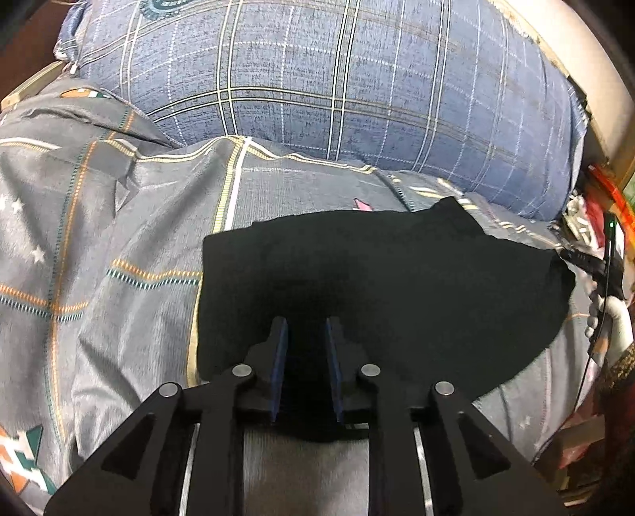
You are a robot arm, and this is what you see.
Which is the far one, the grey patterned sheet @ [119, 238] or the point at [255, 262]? the grey patterned sheet @ [119, 238]
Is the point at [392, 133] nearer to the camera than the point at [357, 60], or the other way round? the point at [357, 60]
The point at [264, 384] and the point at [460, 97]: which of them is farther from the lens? the point at [460, 97]
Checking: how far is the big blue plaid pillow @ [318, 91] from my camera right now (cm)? 27.6 centimetres
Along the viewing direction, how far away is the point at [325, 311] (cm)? 15.4 centimetres
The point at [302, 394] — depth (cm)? 12.8 centimetres
